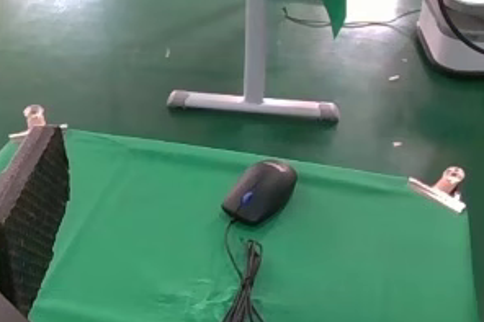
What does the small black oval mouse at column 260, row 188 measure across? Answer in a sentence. The width of the small black oval mouse at column 260, row 188 is 6.1 cm.
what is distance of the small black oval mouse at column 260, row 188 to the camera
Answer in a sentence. From the viewpoint of this photo, the small black oval mouse at column 260, row 188 is 82.2 cm away.
